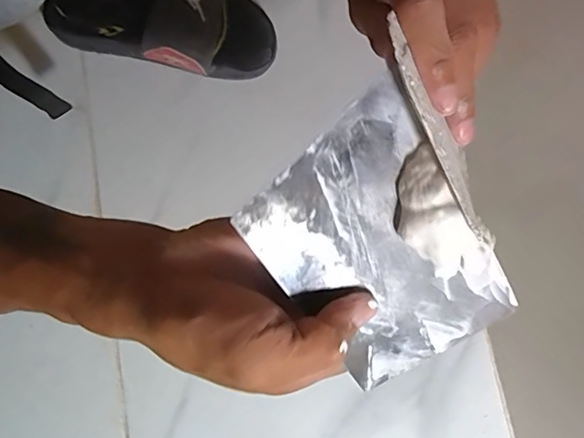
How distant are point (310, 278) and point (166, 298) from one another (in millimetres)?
65

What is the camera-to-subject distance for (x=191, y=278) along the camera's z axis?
0.228 m

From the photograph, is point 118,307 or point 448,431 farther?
point 448,431

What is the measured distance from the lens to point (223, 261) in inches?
9.17

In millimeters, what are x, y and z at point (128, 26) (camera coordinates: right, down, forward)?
(-171, -201, 525)

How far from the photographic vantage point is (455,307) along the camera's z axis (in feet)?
0.828

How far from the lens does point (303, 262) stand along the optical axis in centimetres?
22.4

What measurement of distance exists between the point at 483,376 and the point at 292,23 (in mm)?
447

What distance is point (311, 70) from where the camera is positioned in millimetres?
580

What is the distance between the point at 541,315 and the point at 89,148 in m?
0.492

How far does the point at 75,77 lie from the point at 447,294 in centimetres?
51.4

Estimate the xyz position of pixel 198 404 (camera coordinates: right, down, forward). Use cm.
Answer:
(-9.7, 19.2, 51.9)

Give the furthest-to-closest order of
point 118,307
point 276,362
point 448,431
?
point 448,431, point 118,307, point 276,362

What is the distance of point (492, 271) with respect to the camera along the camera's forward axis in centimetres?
24.8

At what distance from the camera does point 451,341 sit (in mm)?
260

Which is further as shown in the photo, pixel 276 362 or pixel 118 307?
pixel 118 307

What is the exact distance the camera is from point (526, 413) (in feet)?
1.618

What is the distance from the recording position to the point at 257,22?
0.574 meters

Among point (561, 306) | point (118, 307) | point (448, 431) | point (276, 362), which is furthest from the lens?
point (448, 431)

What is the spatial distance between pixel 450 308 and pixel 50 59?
541 millimetres

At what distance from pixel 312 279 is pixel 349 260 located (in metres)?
0.019

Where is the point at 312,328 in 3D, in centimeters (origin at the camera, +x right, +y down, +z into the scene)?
(0.9, 4.7, 21.7)

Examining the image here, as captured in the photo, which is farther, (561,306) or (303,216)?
(561,306)
